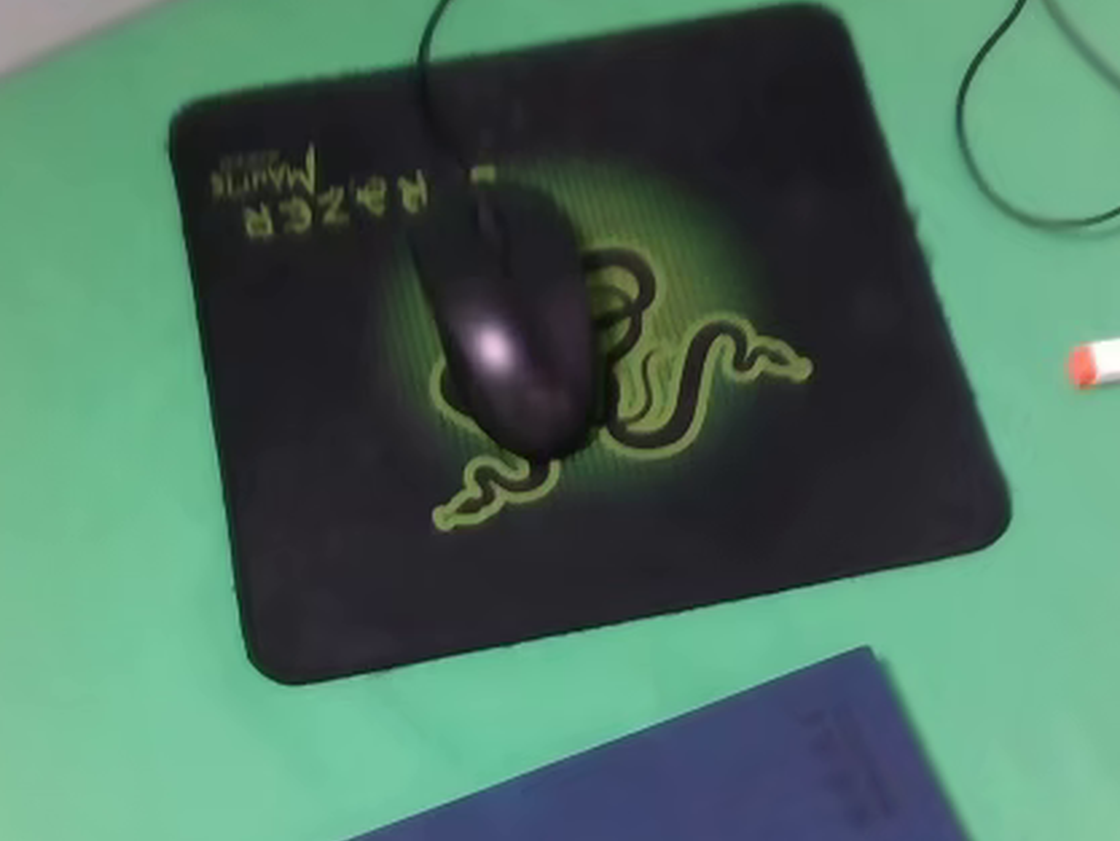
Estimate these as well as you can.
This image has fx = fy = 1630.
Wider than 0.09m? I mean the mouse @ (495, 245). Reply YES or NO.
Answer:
NO
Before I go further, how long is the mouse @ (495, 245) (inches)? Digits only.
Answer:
4.3
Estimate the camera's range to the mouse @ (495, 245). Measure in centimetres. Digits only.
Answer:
59.3
